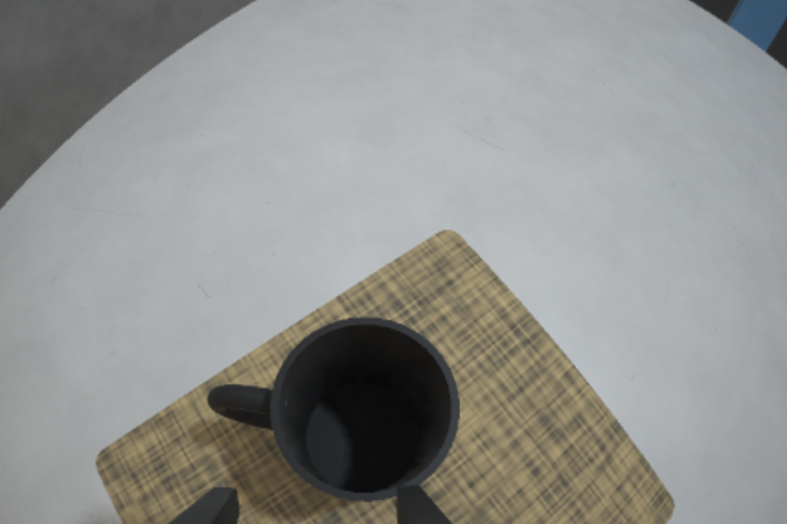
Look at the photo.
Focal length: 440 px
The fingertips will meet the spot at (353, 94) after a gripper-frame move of 1.3 cm right, 18.8 cm up and 28.3 cm forward.
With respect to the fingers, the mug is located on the right.
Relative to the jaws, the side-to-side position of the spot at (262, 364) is 4.2 cm left.
